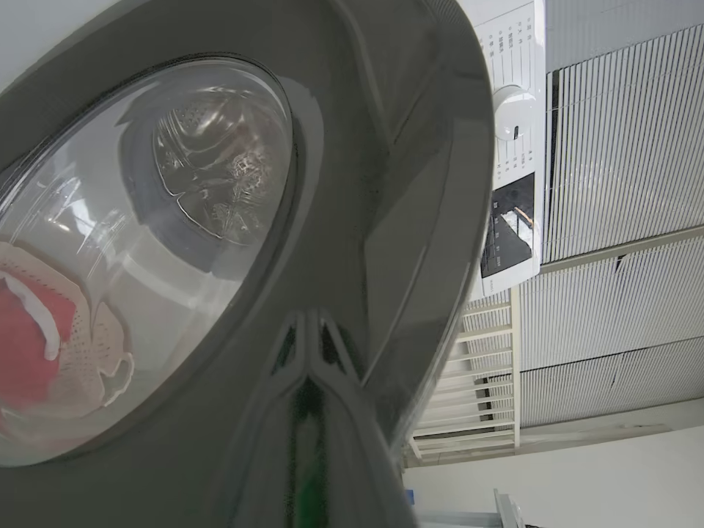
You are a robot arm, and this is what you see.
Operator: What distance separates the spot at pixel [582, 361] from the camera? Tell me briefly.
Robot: The spot at pixel [582, 361] lies at roughly 6.4 feet from the camera.
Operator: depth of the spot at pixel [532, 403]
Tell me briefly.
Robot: From where the picture was taken, the spot at pixel [532, 403] is about 7.1 feet away.
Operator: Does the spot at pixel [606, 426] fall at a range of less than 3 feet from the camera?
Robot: No.
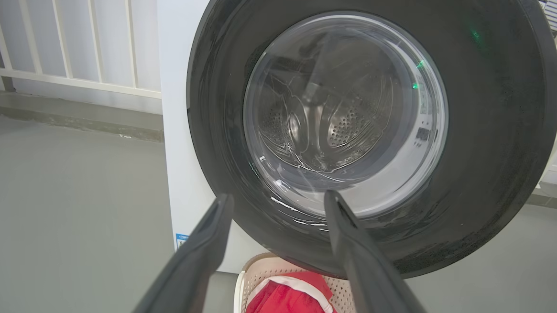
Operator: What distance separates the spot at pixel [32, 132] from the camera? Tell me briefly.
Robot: The spot at pixel [32, 132] lies at roughly 2.9 feet from the camera.
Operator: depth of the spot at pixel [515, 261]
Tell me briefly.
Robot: From where the picture was taken, the spot at pixel [515, 261] is about 2.3 feet away.
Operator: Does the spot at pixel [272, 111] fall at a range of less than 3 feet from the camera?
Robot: Yes.
